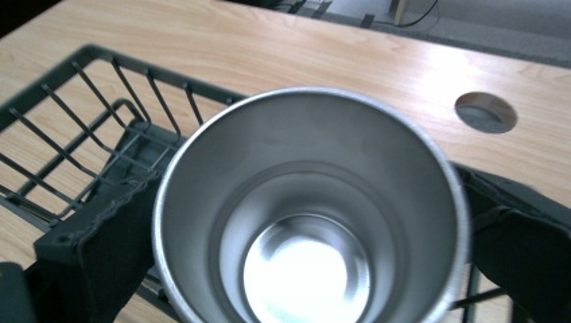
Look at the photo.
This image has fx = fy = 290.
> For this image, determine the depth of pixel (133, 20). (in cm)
Approximately 37.6 cm.
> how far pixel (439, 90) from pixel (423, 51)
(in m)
Approximately 0.059 m.
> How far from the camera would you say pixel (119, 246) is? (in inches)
Approximately 2.6 in.
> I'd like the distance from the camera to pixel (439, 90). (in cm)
Approximately 27.3 cm.
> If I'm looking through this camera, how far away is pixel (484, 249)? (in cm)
Approximately 7.4 cm.
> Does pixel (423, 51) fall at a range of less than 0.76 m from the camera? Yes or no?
Yes.
